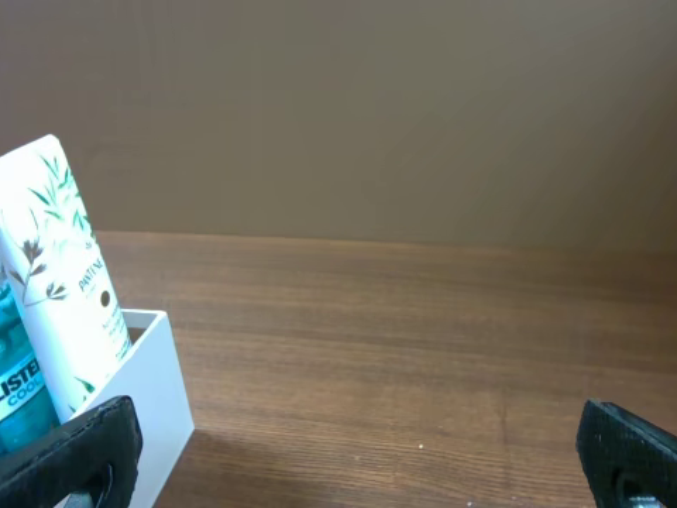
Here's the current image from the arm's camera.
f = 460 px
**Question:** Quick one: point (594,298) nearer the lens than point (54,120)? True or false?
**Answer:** true

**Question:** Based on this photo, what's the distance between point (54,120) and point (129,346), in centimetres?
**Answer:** approximately 48.8 cm

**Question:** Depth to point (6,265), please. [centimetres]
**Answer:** approximately 21.9 cm

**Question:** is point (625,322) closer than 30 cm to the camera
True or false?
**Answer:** false

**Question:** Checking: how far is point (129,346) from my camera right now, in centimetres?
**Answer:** approximately 28.3 cm

